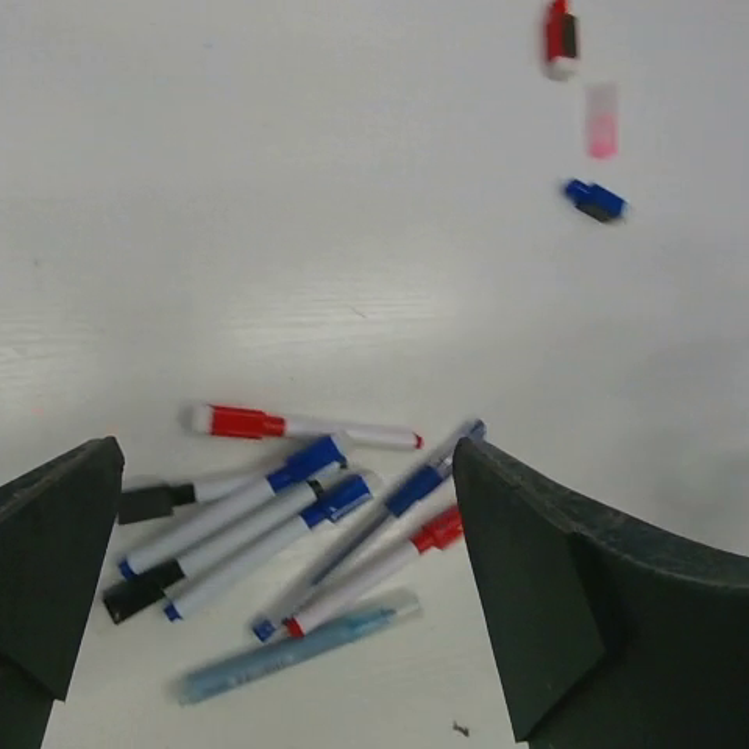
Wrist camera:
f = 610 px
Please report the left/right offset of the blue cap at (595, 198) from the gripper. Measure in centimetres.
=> 16.1 centimetres to the right or so.
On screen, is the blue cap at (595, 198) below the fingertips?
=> No.
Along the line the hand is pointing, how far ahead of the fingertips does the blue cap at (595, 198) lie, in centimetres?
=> Close to 20.2 centimetres.
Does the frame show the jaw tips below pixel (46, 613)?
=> No.
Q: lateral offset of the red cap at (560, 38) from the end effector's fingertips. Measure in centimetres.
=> Around 14.1 centimetres to the right.
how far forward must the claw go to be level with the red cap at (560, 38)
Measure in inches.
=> Roughly 10.4 inches ahead of the tips.
